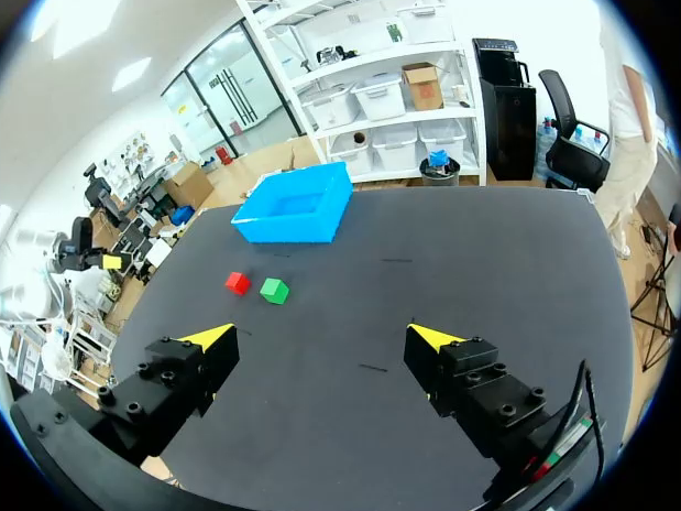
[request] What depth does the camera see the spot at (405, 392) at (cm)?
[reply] Somewhere near 21.8 cm.
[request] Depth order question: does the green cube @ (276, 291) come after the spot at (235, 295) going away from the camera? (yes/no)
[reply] No.
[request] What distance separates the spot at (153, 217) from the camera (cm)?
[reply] 293.8 cm or so.
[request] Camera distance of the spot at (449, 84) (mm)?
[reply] I'd estimate 1180 mm.
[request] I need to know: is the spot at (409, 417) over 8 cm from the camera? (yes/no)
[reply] Yes.
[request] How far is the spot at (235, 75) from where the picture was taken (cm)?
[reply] About 258.8 cm from the camera.
